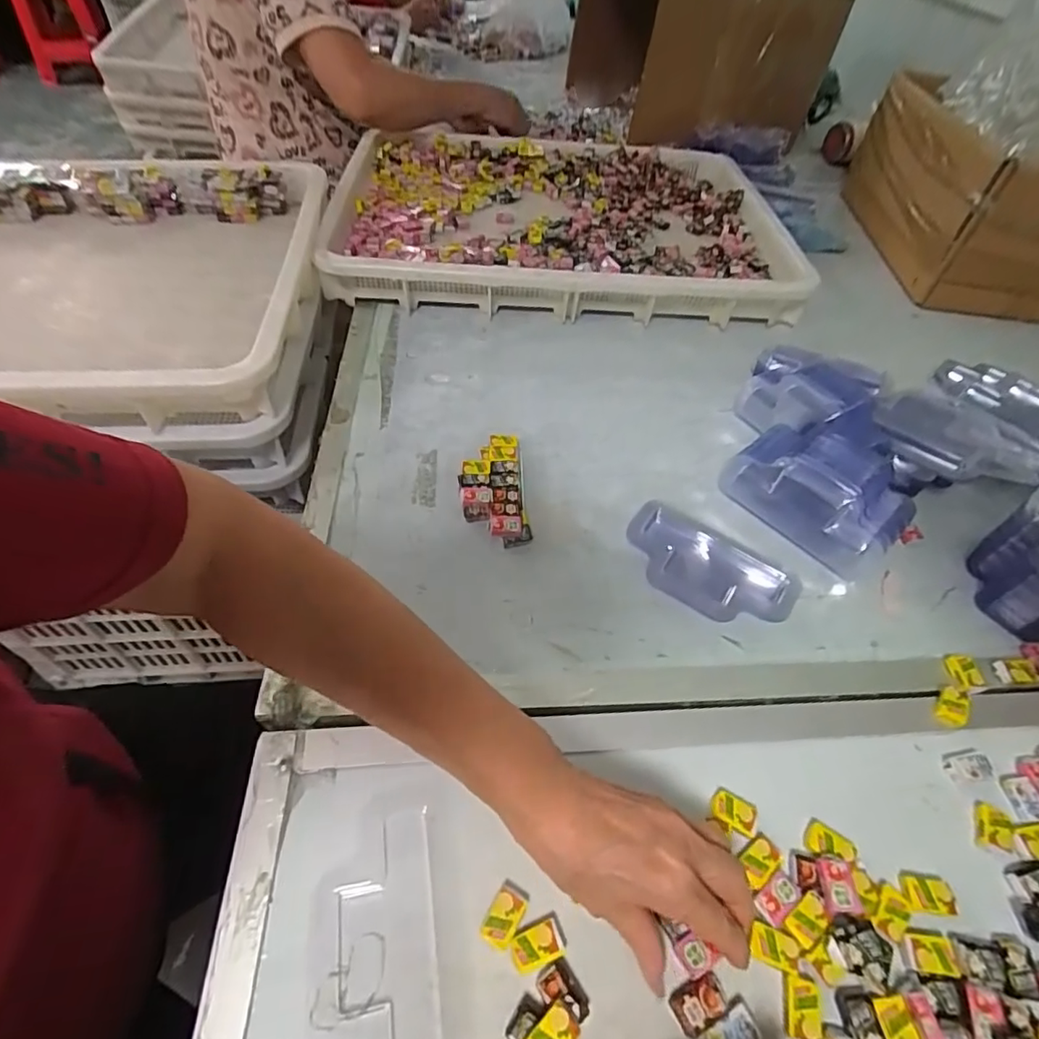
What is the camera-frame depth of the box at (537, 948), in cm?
29.5
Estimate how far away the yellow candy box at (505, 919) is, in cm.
30.0
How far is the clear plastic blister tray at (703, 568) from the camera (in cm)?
46.0
